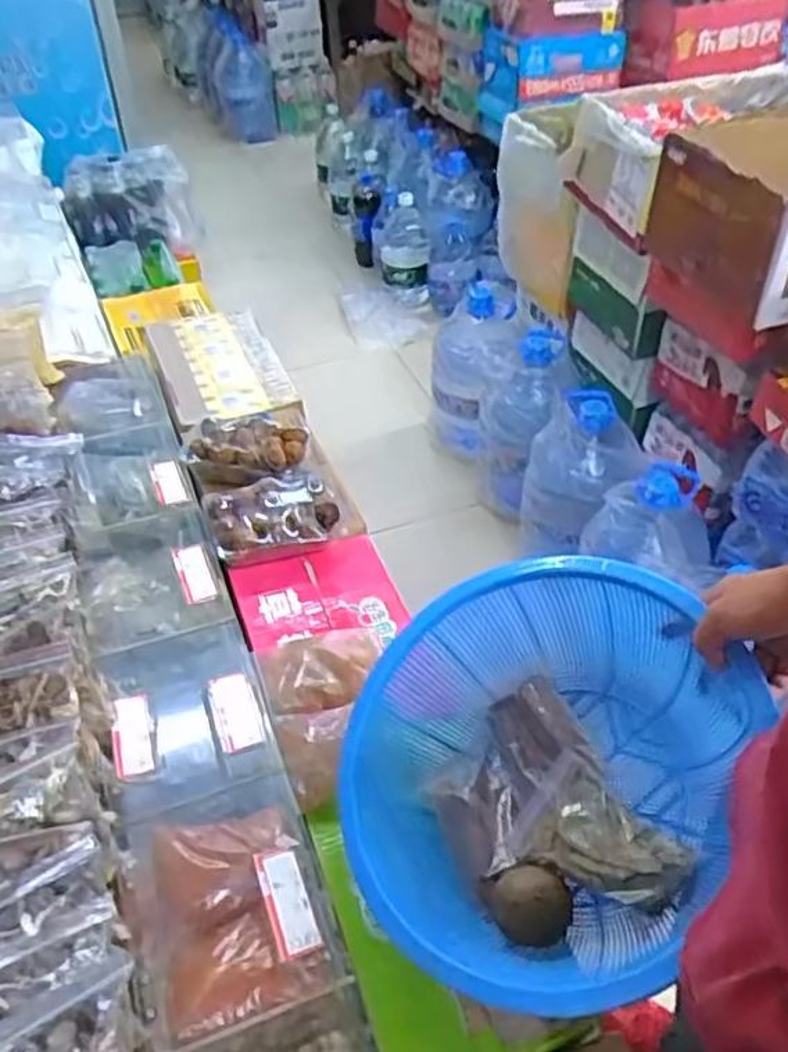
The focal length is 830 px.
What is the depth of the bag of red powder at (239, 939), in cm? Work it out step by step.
Opposite edges: (217, 822), (253, 1018)
Actual span ≈ 16.8 cm
Span in pixels = sqrt((253 - 217)^2 + (1018 - 822)^2) = 199 px
Distance from the camera = focal length * actual span / span in pixels = 830 * 16.8 / 199 = 70.1 cm
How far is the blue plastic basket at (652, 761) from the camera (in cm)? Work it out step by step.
Opposite edges: (557, 556), (557, 1018)
Actual span ≈ 39.2 cm
Span in pixels = 1018 - 556 = 462 px
Distance from the camera = focal length * actual span / span in pixels = 830 * 39.2 / 462 = 70.4 cm
